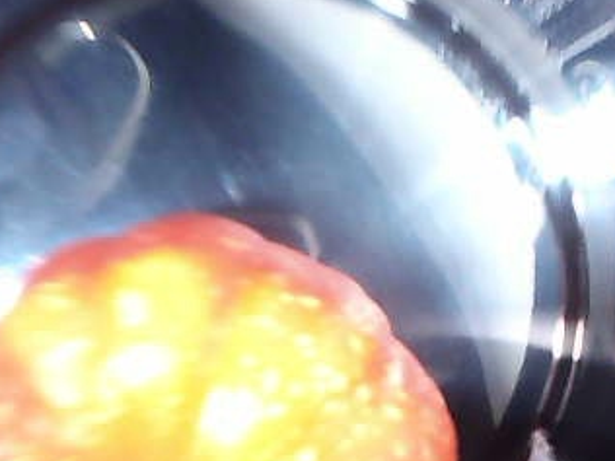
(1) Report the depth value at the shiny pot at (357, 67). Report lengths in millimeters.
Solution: 146
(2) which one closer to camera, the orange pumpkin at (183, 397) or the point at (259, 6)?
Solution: orange pumpkin at (183, 397)
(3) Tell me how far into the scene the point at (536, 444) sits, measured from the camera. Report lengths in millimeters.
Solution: 121
